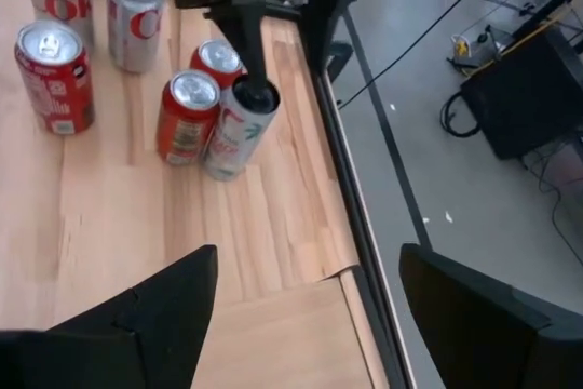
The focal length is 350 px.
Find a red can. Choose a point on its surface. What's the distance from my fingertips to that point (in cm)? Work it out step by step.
Where the fingertips would meet: at (314, 257), depth: about 10.9 cm
Red can: at (51, 55), depth: about 33.4 cm
Ahead = object depth - fingertip depth = 33.4 - 10.9 = 22.5 cm
Right of the fingertips: about -23.1 cm
Down from the fingertips: about -15.5 cm
Total distance = sqrt(ahead^2 + right^2 + down^2) = sqrt(22.5^2 + (-23.1)^2 + (-15.5)^2) = 35.8 cm
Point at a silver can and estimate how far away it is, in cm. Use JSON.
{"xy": [135, 15], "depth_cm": 41.7}
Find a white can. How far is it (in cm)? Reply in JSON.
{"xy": [247, 111], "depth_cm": 36.2}
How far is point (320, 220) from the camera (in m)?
0.53
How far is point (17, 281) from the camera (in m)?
0.35
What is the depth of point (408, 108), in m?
2.15
